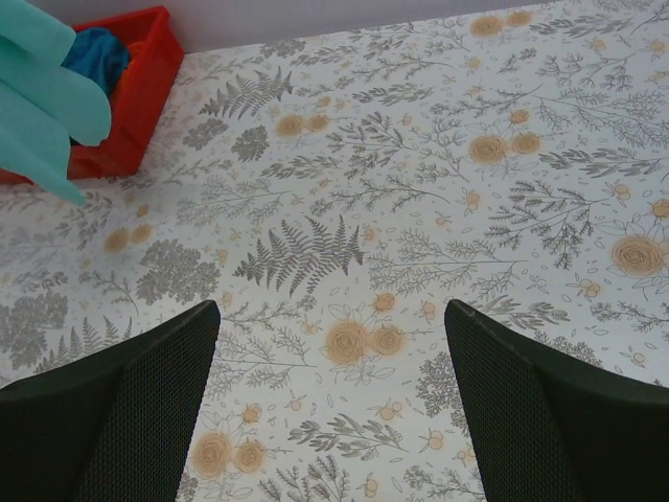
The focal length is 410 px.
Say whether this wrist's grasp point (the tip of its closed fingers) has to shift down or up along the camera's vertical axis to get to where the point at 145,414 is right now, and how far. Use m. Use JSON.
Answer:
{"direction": "down", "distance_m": 0.017}

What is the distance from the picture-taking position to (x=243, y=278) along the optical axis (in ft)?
1.563

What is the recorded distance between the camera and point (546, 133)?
444 mm

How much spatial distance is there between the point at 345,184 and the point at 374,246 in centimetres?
9.3

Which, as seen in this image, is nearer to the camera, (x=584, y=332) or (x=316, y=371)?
(x=584, y=332)

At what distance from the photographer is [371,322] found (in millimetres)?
410

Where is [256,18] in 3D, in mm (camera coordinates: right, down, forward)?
(-123, -372, 638)

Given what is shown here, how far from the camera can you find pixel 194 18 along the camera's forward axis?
661mm

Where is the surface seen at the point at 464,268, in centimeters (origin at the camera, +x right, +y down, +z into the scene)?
(12.8, 1.2, 40.7)

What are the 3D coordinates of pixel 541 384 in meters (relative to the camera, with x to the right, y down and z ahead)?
(0.040, 0.025, 0.080)

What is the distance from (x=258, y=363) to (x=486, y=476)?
34.3 centimetres

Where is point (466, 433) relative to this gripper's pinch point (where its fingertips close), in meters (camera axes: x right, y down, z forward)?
(0.113, 0.131, 0.196)

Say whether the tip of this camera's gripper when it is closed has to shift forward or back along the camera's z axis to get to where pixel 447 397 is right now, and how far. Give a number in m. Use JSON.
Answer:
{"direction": "forward", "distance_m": 0.212}

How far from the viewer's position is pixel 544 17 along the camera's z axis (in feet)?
1.688

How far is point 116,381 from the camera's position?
0.264 feet

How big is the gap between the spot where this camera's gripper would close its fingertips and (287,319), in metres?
0.297

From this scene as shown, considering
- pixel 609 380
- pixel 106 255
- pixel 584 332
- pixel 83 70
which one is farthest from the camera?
pixel 83 70

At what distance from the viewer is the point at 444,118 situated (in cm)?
49.1

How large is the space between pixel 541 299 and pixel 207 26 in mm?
648

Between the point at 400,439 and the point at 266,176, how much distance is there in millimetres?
351

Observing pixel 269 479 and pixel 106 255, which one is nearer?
pixel 269 479

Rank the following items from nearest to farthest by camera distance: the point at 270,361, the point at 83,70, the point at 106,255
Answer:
the point at 270,361 < the point at 106,255 < the point at 83,70

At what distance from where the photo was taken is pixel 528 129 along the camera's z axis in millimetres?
452

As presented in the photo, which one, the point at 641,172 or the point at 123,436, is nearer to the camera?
the point at 123,436

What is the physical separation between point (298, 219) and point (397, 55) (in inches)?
10.75

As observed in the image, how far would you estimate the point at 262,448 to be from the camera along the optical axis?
0.388 m

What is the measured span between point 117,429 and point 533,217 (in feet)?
1.357
